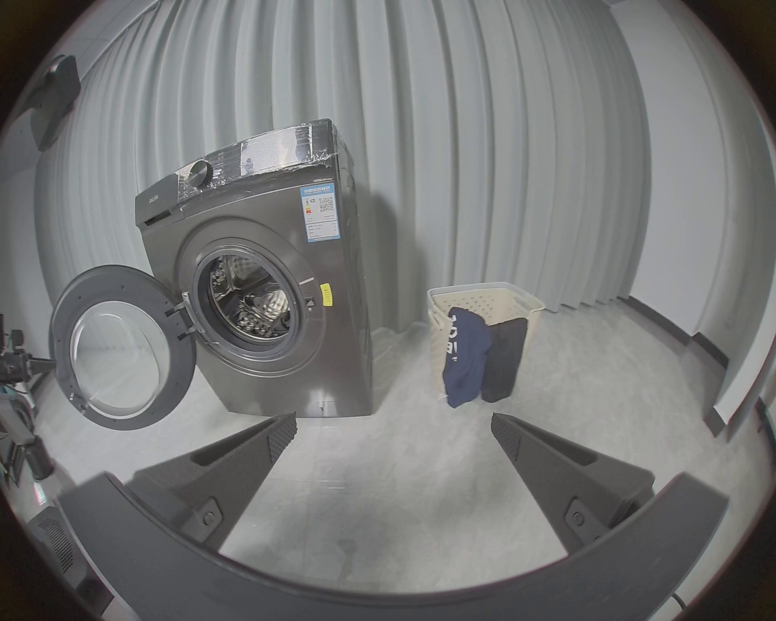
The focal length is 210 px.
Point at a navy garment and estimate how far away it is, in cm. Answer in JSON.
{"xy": [467, 346], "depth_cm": 53.8}
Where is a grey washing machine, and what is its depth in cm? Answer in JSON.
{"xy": [254, 296], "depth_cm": 77.8}
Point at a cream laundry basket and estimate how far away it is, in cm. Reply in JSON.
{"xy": [497, 303], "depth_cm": 83.7}
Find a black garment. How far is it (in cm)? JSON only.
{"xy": [507, 335], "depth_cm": 58.0}
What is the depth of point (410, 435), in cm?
62.5
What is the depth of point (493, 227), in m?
0.978
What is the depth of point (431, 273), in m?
1.049
